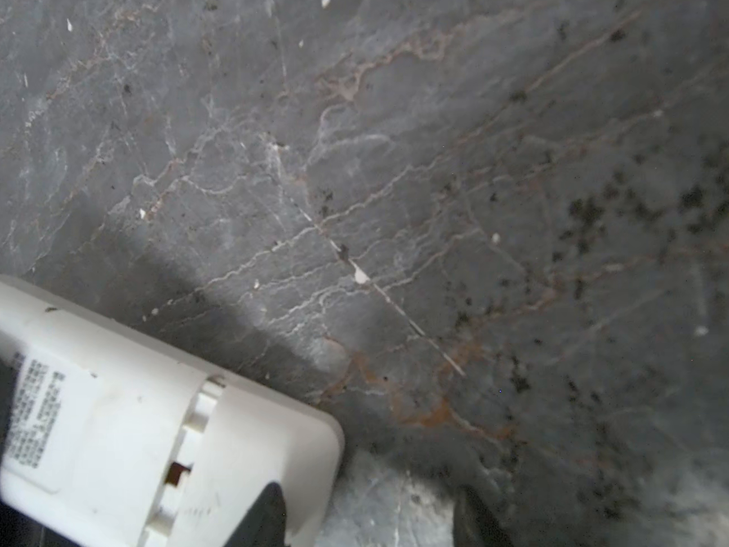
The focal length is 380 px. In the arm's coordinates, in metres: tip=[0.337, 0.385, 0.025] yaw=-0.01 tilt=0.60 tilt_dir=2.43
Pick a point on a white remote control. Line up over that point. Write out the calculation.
White remote control: at (106, 432)
Where the gripper would land: (389, 474)
Error right in the picture ≈ -0.068 m
Error up in the picture ≈ 0.012 m
Picture right, in the arm's axes = (cos(yaw), sin(yaw)) = (cos(-0.01), sin(-0.01)) = (1.000, -0.010)
Picture up, in the arm's axes = (-sin(yaw), cos(yaw)) = (0.010, 1.000)
Move = error right · picture right + error up · picture up = -0.068 · (1.000, -0.010) + 0.012 · (0.010, 1.000) = (-0.068, 0.013) m
New position = tip + move = (0.337, 0.385) + (-0.068, 0.013) = (0.269, 0.398) m
Distance to move = √((-0.068)² + 0.013²) = 0.069 m
Lined up already (within 0.02 m)? 0.069 ≥ 0.02, so no
